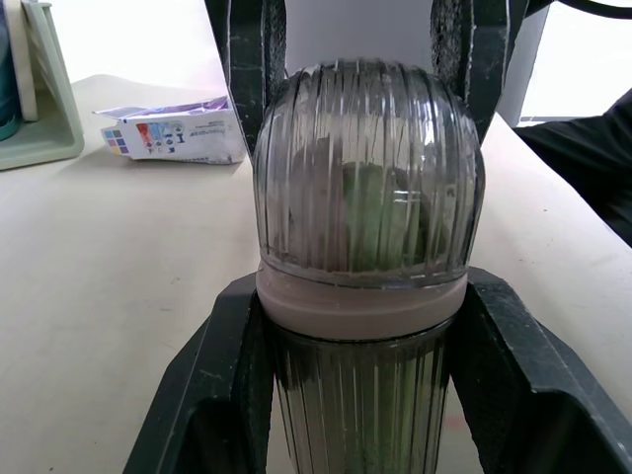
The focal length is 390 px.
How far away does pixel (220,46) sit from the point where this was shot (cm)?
6.8
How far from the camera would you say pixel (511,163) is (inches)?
13.1
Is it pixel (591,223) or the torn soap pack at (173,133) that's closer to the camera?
pixel (591,223)
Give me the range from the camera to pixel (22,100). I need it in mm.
422
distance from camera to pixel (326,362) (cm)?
6.8
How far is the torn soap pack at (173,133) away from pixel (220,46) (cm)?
31.5
